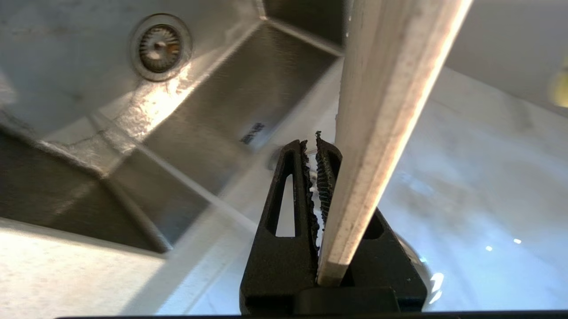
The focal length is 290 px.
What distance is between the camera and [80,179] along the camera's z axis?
45.4 cm

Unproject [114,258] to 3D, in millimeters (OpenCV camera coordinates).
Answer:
(-207, 120, 350)

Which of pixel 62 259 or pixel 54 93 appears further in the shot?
pixel 54 93

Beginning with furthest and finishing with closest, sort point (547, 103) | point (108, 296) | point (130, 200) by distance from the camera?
1. point (547, 103)
2. point (130, 200)
3. point (108, 296)

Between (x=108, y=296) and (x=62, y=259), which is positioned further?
(x=108, y=296)

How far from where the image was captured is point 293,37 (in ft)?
2.023

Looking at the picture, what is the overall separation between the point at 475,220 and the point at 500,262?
76mm

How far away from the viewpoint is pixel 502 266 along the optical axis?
481mm

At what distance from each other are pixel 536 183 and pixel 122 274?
2.356 ft

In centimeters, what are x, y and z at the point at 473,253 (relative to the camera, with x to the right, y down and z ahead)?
(33.8, 16.3, 49.6)

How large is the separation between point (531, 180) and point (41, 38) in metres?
0.820

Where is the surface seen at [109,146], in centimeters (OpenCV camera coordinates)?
(-31.3, -2.6, 51.3)

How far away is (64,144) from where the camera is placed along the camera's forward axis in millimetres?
446

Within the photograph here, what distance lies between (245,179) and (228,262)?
17.0 centimetres

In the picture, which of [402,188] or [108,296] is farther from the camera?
[402,188]

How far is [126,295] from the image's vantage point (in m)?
0.410

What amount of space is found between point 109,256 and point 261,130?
313mm

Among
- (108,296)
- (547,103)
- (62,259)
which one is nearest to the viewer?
(62,259)

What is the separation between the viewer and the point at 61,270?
0.297m

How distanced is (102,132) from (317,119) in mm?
411

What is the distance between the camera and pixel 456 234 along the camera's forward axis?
51.3cm

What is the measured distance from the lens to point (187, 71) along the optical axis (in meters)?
0.559

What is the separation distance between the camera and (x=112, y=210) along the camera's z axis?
455 mm
